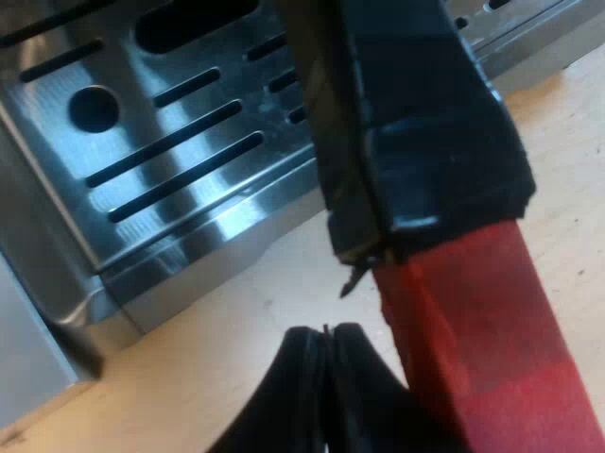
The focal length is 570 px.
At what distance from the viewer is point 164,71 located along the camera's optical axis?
224 millimetres

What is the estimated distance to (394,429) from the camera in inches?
3.03

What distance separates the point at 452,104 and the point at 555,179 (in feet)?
0.878

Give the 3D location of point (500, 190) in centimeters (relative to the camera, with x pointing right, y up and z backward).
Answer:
(2.6, 0.7, -7.8)

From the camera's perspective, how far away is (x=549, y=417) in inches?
3.00

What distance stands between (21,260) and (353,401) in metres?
0.155

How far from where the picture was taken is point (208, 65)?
22.9 centimetres

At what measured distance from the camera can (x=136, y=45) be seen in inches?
8.84

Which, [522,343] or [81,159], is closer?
[522,343]

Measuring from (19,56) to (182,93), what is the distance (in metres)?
0.060

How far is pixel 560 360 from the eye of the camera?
7.8cm

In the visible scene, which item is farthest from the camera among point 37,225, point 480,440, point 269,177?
point 269,177

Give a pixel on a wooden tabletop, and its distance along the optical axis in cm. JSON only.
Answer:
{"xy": [236, 320], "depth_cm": 26.6}

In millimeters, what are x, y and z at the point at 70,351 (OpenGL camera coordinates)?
(-88, -41, -213)

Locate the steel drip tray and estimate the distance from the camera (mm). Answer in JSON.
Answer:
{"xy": [170, 142], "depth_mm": 218}

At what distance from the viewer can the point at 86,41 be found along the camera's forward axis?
221 millimetres

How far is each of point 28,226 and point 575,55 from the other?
0.978ft

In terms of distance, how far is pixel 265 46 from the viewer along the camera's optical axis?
0.236 metres

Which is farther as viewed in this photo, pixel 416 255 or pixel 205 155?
pixel 205 155
